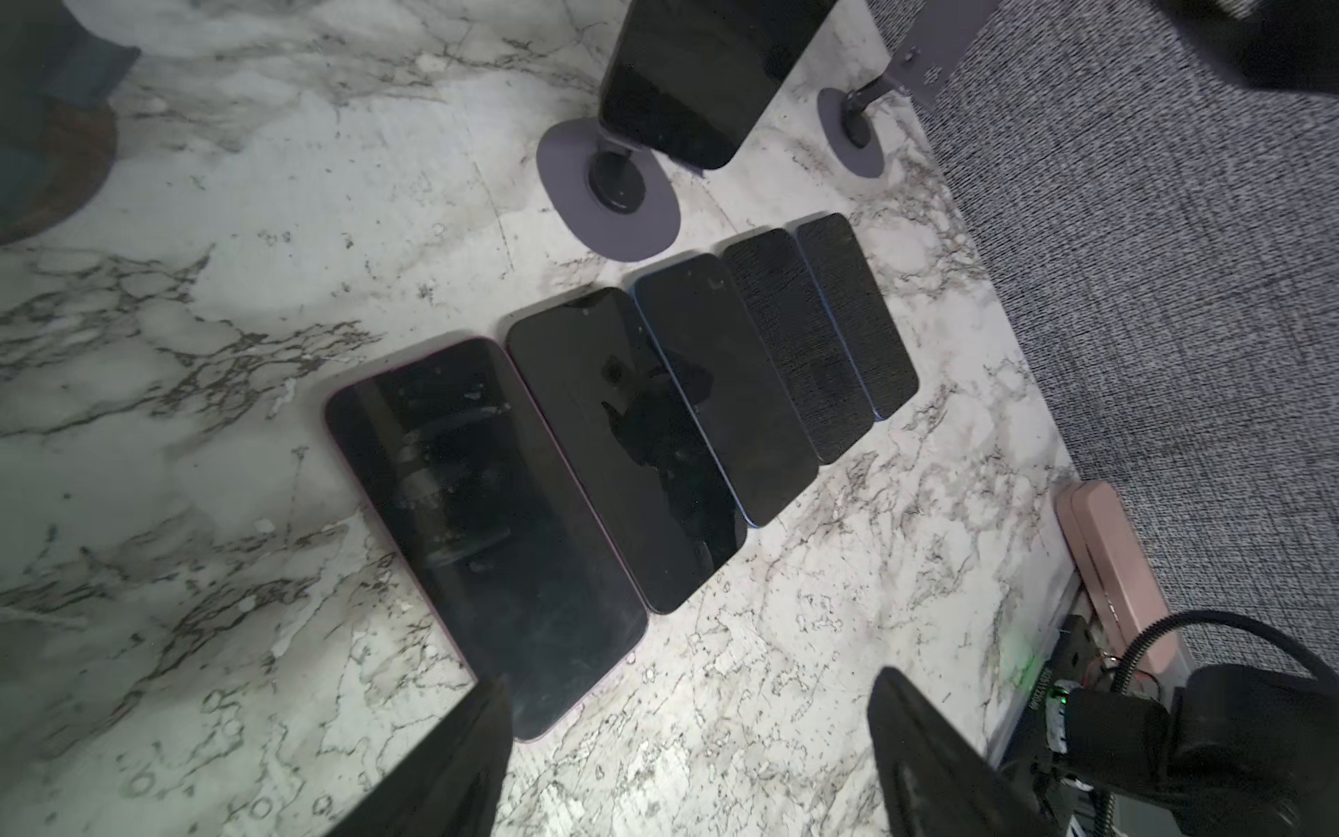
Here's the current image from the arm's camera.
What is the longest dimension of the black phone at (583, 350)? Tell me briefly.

Maybe 5.7 inches.

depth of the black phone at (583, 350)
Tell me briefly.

Close to 9.0 inches.

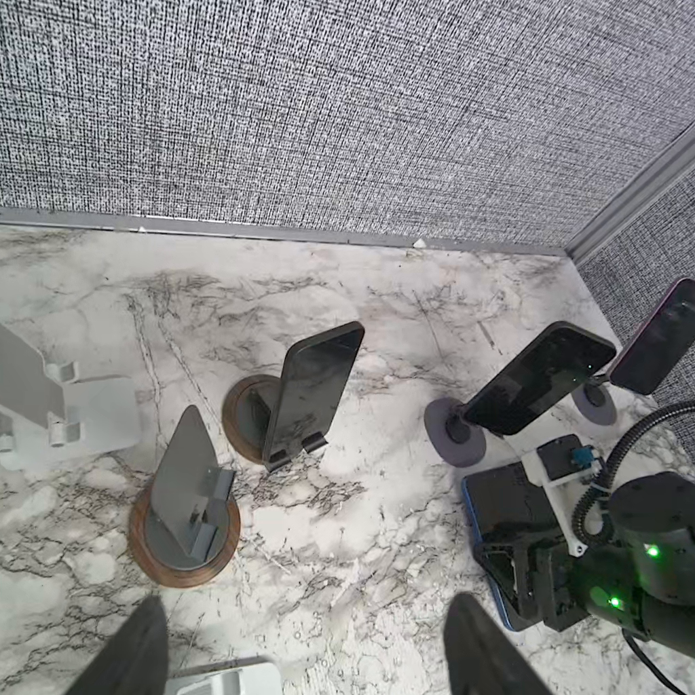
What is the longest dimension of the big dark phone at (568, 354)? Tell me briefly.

Maybe 5.6 inches.

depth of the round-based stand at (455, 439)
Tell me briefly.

Close to 21.3 inches.

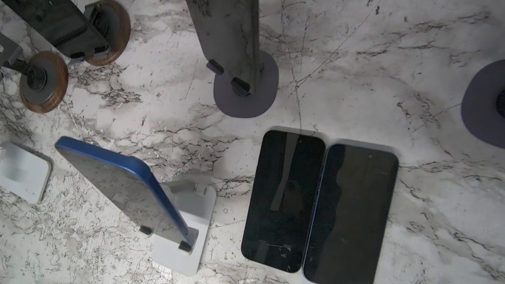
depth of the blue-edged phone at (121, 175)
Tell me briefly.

Close to 5.7 inches.

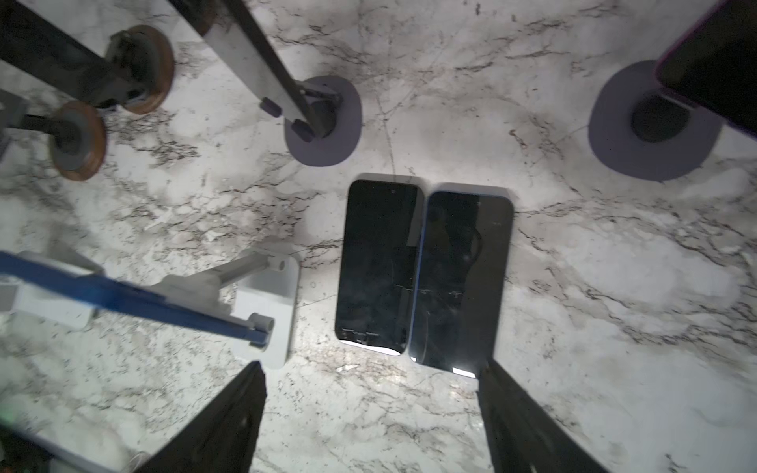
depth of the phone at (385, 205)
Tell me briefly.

Close to 9.4 inches.

